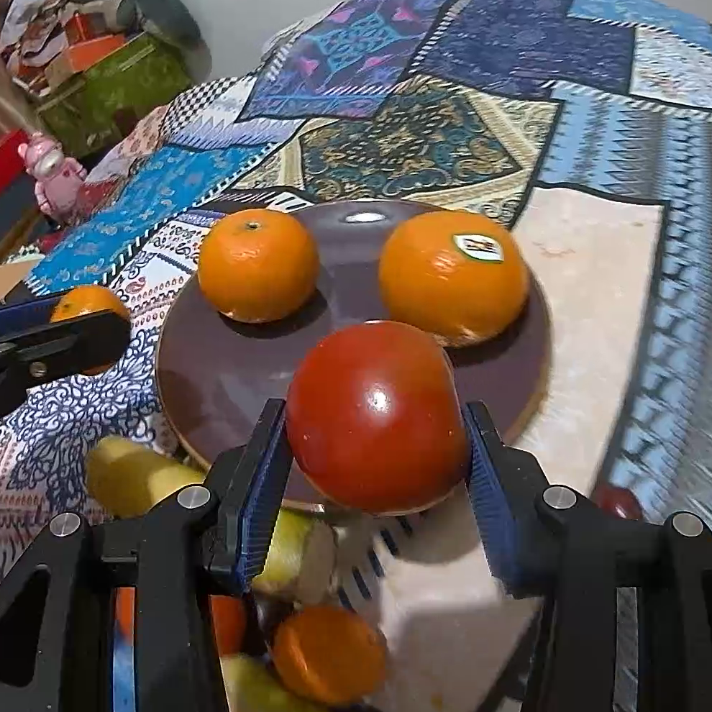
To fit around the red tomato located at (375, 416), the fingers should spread 4.1cm.
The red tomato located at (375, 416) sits 8.9cm from the camera.
